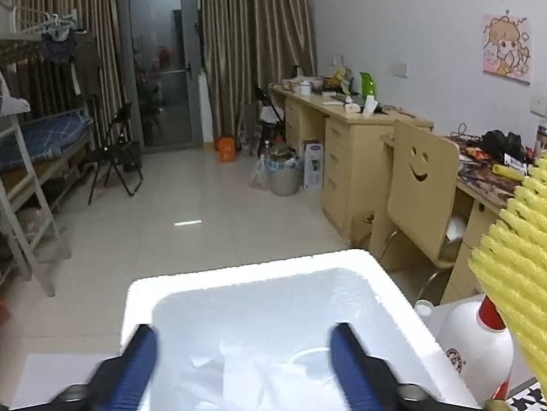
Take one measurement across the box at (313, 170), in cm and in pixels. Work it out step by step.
True size ~ 36.5 cm
Edge pixels: (313, 141), (313, 188)
Apparent size = 188 - 141 = 47 px
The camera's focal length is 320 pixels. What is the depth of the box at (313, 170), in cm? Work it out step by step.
Depth = focal length * true size / apparent size = 320 * 36.5 / 47 = 248.5 cm
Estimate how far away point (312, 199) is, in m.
2.398
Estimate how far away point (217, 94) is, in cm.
318.3
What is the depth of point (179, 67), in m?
3.160
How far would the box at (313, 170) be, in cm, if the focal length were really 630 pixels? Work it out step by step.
Depth = focal length * true size / apparent size = 630 * 36.5 / 47 = 489.3 cm
